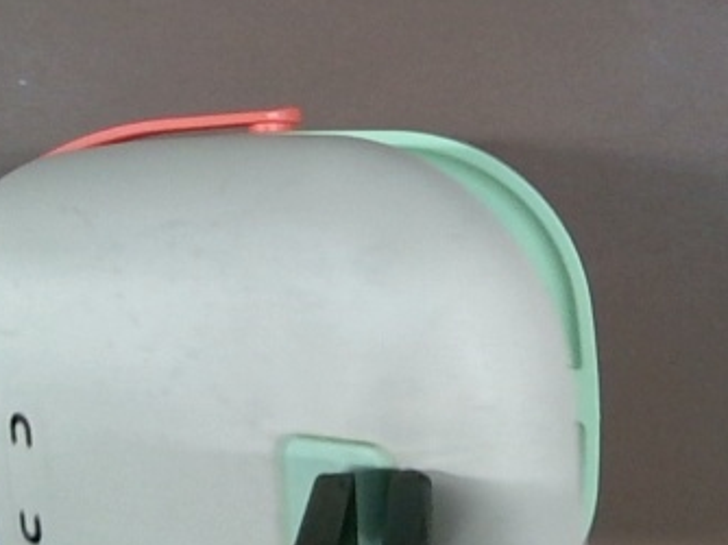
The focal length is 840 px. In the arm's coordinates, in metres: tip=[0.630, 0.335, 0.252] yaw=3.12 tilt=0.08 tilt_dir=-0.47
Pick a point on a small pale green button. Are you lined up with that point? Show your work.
Small pale green button: at (347, 450)
Spot straight below the gripper: (453, 273)
Offset right in the image ≈ -0.006 m
Offset up in the image ≈ 0.007 m, ignoring height (the point only appears below the landing spot because of the viewpoint)
Image right, in the arm's axes = (cos(yaw), sin(yaw)) = (cos(3.12), sin(3.12)) = (-1.000, 0.022)
Image up, in the arm's axes = (-sin(yaw), cos(yaw)) = (-0.022, -1.000)
Move = offset right × image right + offset up × image up = -0.006 × (-1.000, 0.022) + 0.007 × (-0.022, -1.000) = (0.006, -0.007) m
Target = tip + move = (0.630, 0.335) + (0.006, -0.007) = (0.636, 0.328) m
Distance to move = √(0.006² + (-0.007)²) = 0.009 m
Lined up (within 0.02 m)? 0.009 < 0.02, so yes
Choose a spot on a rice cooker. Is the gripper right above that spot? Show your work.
Rice cooker: at (249, 341)
Spot straight below the gripper: (453, 273)
Offset right in the image ≈ -0.027 m
Offset up in the image ≈ 0.026 m, ignoring height (the point only appears below the landing spot because of the viewpoint)
Image right, in the arm's axes = (cos(yaw), sin(yaw)) = (cos(3.12), sin(3.12)) = (-1.000, 0.022)
Image up, in the arm's axes = (-sin(yaw), cos(yaw)) = (-0.022, -1.000)
Move = offset right × image right + offset up × image up = -0.027 × (-1.000, 0.022) + 0.026 × (-0.022, -1.000) = (0.026, -0.027) m
Target = tip + move = (0.630, 0.335) + (0.026, -0.027) = (0.656, 0.308) m
Distance to move = √(0.026² + (-0.027)²) = 0.037 m
Lined up (within 0.02 m)? 0.037 ≥ 0.02, so no
